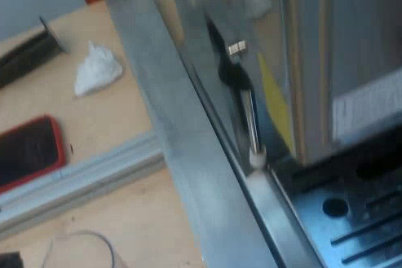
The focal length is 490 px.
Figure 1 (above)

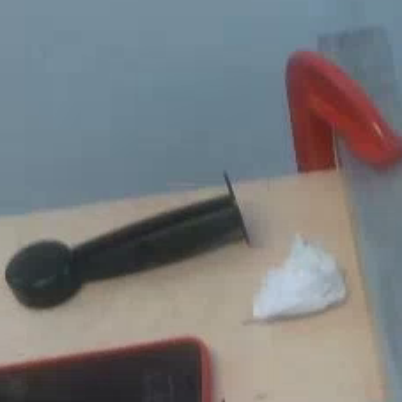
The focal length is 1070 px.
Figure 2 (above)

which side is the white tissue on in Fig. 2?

right

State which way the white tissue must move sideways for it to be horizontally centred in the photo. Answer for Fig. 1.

right

